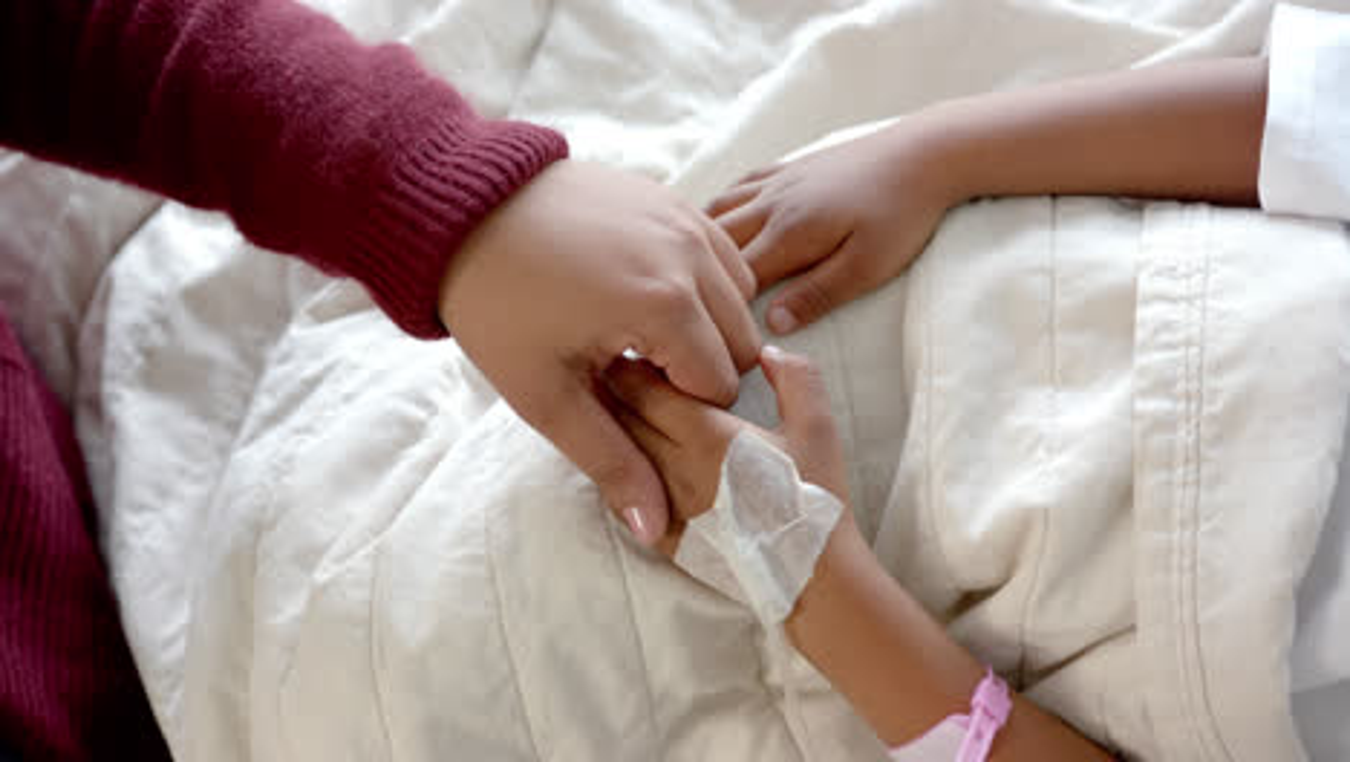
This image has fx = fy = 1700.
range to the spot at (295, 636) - 0.717 meters
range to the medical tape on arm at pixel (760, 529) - 0.662 meters
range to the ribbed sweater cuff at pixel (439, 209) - 0.654 meters
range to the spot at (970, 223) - 0.716 meters
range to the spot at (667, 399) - 0.679 meters
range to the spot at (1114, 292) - 0.676 meters
